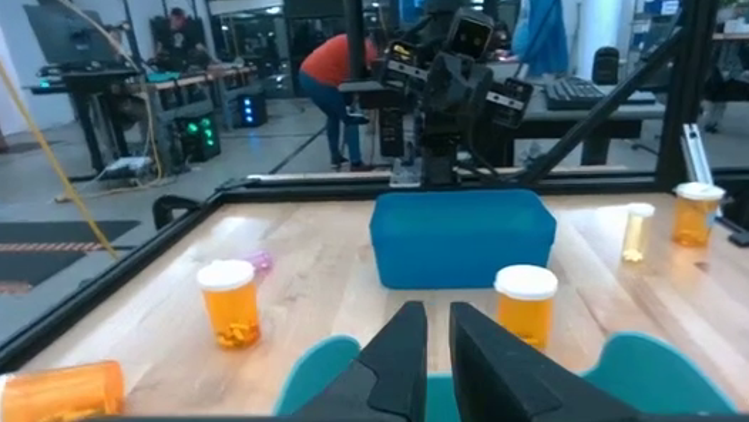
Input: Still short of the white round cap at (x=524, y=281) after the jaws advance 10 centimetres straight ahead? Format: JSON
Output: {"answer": true}
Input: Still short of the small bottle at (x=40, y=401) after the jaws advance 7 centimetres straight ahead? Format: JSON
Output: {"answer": true}
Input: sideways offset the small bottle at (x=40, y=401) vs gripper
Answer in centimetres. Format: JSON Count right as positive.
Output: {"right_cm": -24.2}
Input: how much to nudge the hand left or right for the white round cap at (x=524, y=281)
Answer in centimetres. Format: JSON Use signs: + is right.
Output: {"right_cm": 8.4}
